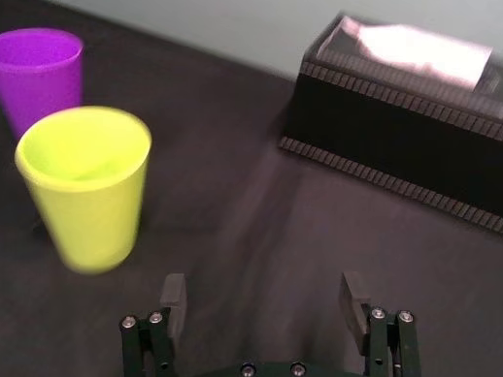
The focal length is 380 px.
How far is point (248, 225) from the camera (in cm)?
28.0
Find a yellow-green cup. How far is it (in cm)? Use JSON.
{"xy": [81, 157], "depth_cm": 22.8}
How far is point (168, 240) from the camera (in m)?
0.259
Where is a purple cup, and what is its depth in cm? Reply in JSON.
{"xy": [46, 53], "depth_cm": 29.7}
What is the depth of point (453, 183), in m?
0.301
